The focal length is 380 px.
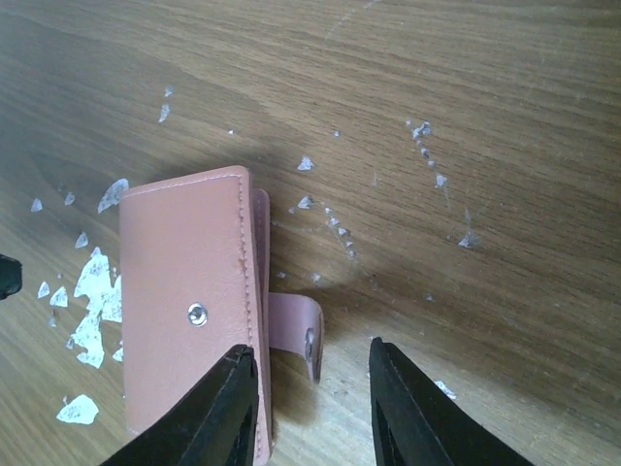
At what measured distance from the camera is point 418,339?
0.413 feet

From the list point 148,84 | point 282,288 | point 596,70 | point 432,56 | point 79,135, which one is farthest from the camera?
point 79,135

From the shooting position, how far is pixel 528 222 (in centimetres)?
11.3

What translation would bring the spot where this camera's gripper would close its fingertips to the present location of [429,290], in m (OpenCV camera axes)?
(0.038, -0.014, 0.029)

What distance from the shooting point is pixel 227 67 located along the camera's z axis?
16.7 centimetres

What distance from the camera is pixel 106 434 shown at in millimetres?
195

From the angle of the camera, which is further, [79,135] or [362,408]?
[79,135]

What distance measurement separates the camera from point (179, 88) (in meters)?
0.179

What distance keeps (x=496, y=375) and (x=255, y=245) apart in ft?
0.292

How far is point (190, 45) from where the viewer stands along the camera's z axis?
0.177 meters

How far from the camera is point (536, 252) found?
11.1 cm

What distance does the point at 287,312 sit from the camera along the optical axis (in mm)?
142

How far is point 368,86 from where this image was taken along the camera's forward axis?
0.449 ft

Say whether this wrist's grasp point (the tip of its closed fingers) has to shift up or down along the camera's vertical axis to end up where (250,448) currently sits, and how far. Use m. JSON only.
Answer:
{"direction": "down", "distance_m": 0.019}

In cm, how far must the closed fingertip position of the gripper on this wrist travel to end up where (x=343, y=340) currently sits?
4.4

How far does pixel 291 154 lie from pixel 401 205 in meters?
0.049

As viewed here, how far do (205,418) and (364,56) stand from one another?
0.417 feet

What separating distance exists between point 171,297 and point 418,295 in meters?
0.092

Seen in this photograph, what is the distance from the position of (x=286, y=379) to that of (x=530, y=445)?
0.083 meters

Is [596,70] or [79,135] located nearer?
[596,70]

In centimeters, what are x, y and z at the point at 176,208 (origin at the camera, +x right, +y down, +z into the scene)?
(-5.2, -1.0, 14.6)

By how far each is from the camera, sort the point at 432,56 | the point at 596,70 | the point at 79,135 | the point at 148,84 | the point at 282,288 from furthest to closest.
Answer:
1. the point at 79,135
2. the point at 148,84
3. the point at 282,288
4. the point at 432,56
5. the point at 596,70

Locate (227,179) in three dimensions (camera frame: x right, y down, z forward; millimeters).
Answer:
(-30, -20, 136)

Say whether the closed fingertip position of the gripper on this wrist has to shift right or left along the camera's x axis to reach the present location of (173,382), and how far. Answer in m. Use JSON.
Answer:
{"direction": "left", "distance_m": 0.054}

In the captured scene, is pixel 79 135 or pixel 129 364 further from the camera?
pixel 79 135

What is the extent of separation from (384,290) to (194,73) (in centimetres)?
13.1

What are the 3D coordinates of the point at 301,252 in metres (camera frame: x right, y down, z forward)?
(-0.004, 0.007, 0.147)
